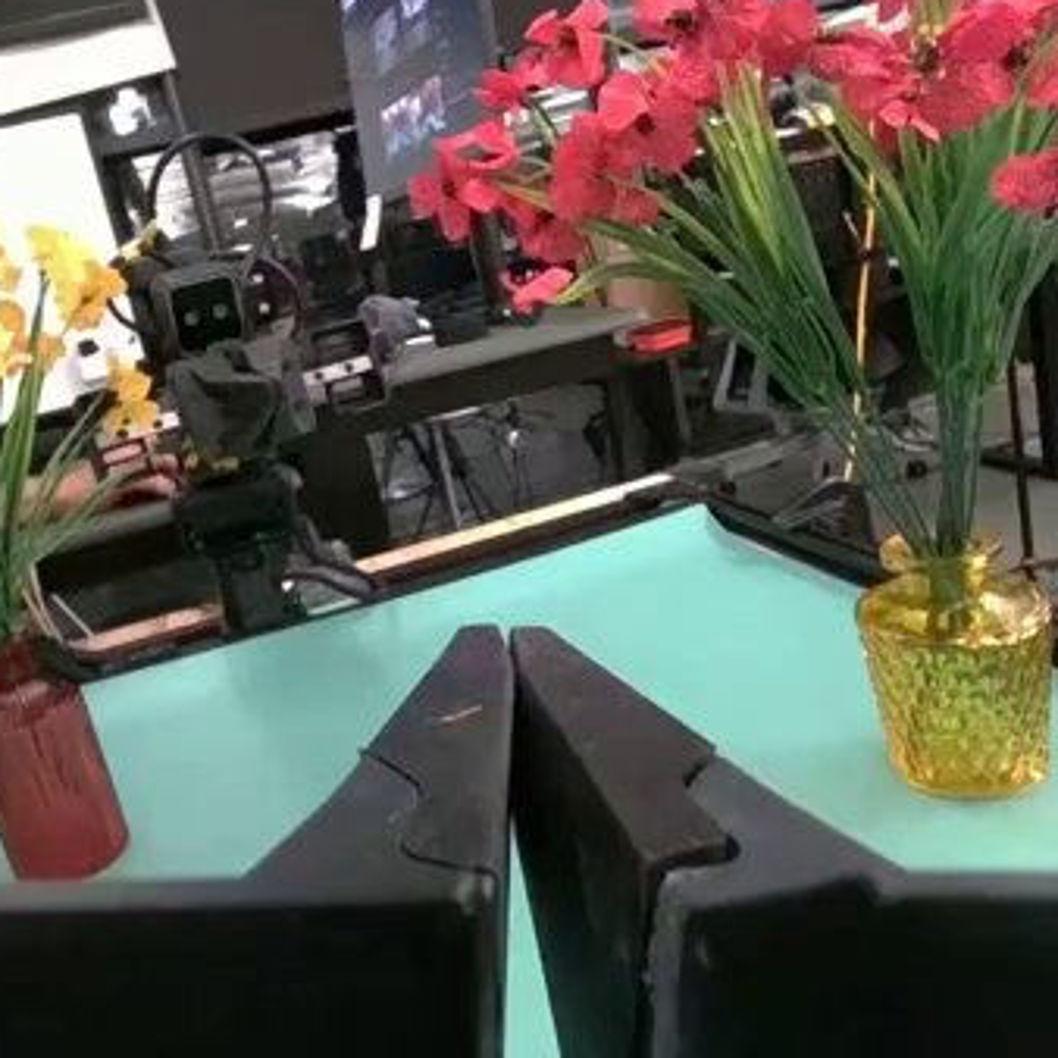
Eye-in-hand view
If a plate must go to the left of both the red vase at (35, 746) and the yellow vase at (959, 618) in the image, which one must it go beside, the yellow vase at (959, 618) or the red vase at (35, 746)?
The red vase
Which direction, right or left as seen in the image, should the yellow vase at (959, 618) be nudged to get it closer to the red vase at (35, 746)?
Left
